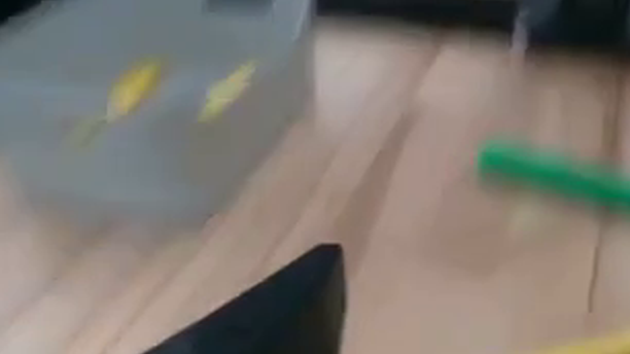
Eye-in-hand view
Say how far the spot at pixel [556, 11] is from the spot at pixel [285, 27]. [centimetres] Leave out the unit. 21.4
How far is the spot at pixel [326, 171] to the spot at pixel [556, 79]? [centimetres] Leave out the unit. 19.3
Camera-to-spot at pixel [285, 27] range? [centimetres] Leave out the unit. 48.5
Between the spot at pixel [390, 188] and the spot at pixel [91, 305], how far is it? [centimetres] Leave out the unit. 16.5
